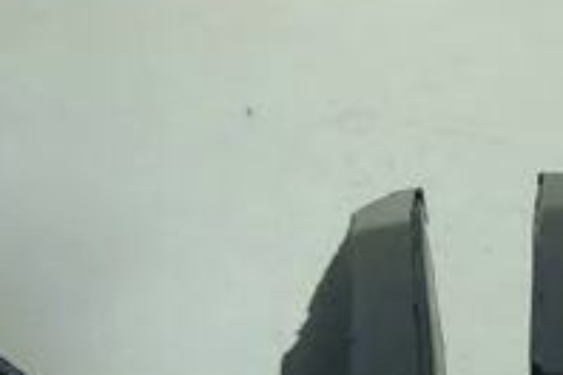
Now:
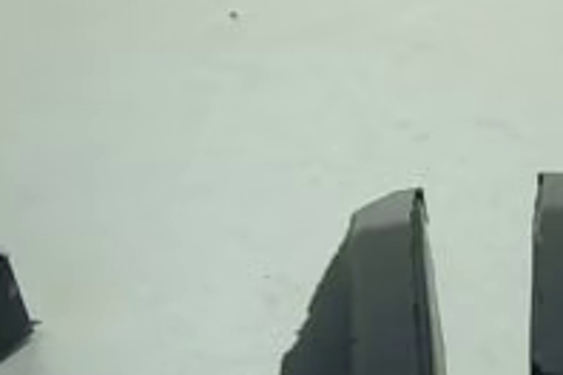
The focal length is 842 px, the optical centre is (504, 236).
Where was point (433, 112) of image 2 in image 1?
[447, 195]
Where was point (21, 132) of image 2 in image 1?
[47, 220]
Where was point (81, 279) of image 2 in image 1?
[107, 372]
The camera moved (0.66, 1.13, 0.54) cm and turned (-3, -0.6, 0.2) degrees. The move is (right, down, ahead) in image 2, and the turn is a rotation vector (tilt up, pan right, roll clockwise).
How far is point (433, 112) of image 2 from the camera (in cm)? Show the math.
Match in image 1: (447, 195)
Lens distortion: small
Without the rotation = (447, 195) rotated by (3, 0.6, -0.2) degrees = (455, 151)
Parallax in y = 151 − 112 = 39 px
Pixels from centre = 151 − 236 = -85 px
Depth = (focal length × move down − pixels from centre × move ahead) / parallax = (842 × 1.13 − (-85) × 0.54) / 39 = (951.46 − (-45.9)) / 39 = 997.36 / 39 = 25.6 cm
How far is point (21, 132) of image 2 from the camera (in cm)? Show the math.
Match in image 1: (47, 220)
Lens distortion: small
Without the rotation = (47, 220) rotated by (3, 0.6, -0.2) degrees = (57, 178)
Parallax in y = 178 − 132 = 46 px
Pixels from centre = 178 − 236 = -58 px
Depth = (focal length × move down − pixels from centre × move ahead) / parallax = (842 × 1.13 − (-58) × 0.54) / 46 = (951.46 − (-31.32)) / 46 = 982.78 / 46 = 21.4 cm
